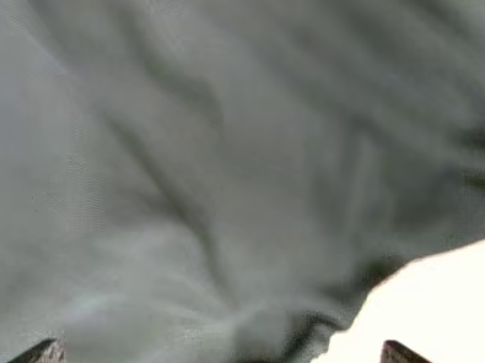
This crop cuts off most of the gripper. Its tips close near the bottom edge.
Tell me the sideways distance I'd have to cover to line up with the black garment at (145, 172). 0.038 m to the left.
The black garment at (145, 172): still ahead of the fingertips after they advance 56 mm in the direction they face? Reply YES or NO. YES.
